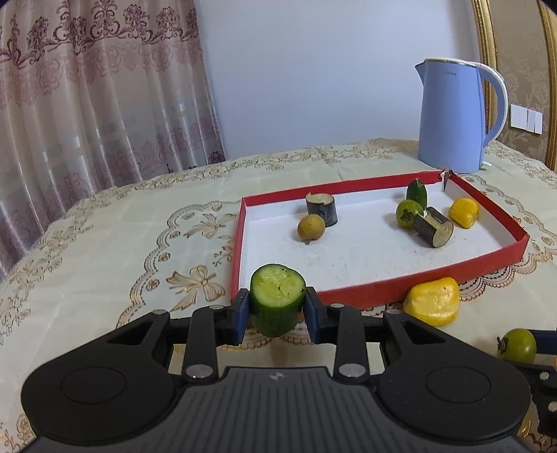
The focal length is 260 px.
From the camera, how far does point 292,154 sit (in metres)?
0.583

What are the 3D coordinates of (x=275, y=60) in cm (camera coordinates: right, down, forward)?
(-0.8, -78.4, 100.8)

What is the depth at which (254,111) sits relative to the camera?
1.175 m

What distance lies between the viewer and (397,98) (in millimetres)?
958

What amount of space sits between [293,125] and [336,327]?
119.9 cm

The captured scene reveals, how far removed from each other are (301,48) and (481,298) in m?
1.164

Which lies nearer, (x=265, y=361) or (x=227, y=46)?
(x=265, y=361)

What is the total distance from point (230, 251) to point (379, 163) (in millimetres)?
355

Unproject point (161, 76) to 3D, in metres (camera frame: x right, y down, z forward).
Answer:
(-0.514, -0.690, 0.924)

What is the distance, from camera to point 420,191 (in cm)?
30.2

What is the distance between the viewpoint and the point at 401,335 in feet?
0.239

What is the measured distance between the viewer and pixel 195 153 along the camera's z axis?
120.8 cm

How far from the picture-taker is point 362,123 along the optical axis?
1.077m

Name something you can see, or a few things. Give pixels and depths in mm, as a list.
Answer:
- cucumber chunk (277, 298): 134 mm

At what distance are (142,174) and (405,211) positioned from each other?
93.4 centimetres

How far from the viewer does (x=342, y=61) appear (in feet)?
3.075

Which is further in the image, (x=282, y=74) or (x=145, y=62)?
(x=282, y=74)

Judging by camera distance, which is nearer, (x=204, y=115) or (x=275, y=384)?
(x=275, y=384)
